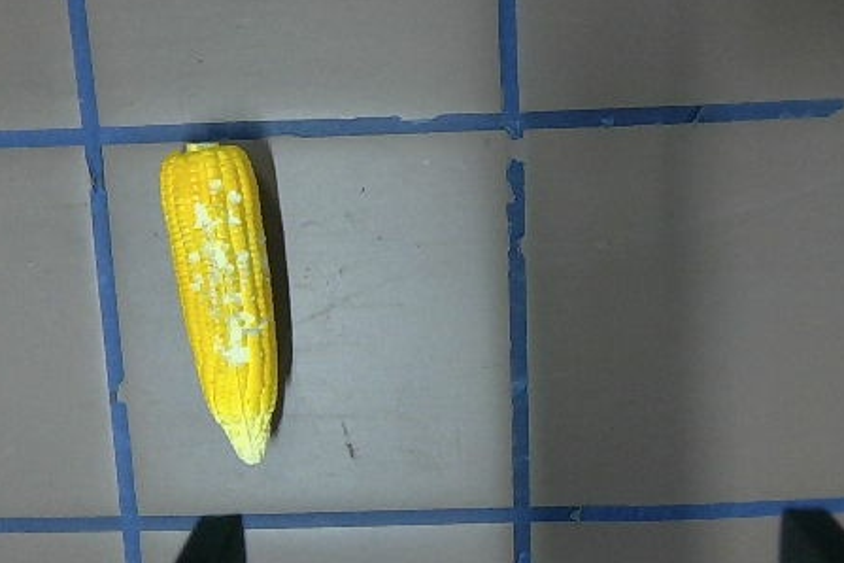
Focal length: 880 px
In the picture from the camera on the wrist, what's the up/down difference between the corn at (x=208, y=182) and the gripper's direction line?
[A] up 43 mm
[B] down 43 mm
A

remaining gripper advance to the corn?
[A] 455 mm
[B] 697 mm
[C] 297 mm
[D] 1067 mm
C

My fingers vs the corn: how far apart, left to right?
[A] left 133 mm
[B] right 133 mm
A

